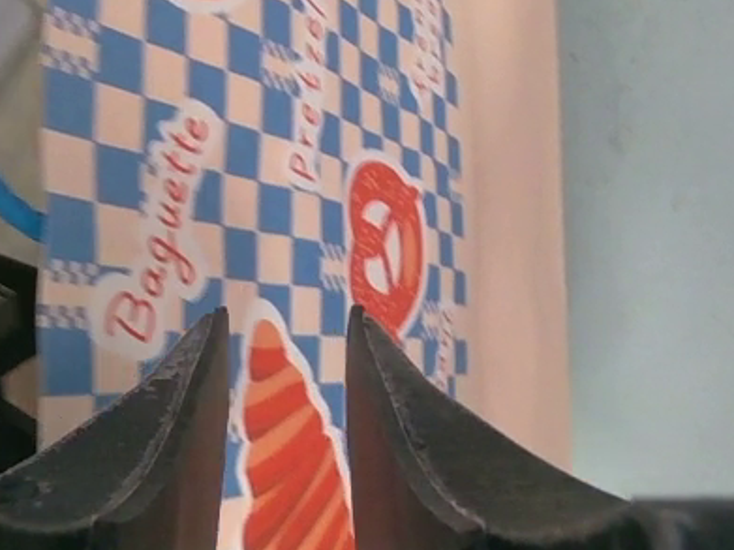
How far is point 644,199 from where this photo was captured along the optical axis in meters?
0.489

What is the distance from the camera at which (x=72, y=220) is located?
0.141 metres

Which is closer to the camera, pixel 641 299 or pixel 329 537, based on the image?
pixel 329 537

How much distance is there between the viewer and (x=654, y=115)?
0.495m

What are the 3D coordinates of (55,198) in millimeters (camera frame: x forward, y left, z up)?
(138, 55, 14)

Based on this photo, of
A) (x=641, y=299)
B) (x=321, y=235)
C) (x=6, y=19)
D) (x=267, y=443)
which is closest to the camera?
(x=6, y=19)

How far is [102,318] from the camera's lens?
0.147 m

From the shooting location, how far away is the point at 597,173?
486mm

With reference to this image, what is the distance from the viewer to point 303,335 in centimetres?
19.9

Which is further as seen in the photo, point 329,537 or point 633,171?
point 633,171

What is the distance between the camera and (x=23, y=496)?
0.226ft

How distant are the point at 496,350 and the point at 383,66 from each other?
11.6 cm

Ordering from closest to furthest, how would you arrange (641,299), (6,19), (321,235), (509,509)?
(509,509)
(6,19)
(321,235)
(641,299)

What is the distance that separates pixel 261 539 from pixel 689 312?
37.1cm

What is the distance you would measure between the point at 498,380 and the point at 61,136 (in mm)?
202

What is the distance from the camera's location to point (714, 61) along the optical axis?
505 mm

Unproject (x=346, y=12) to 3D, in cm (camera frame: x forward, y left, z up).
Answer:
(22.7, 0.6, 7.5)

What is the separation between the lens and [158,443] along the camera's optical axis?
86 millimetres

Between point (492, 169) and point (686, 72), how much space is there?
25.7 centimetres

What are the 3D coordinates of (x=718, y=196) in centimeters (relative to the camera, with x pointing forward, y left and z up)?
(49.7, -20.6, 4.7)

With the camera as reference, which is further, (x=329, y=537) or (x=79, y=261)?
(x=329, y=537)

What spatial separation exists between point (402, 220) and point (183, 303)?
9.7 centimetres
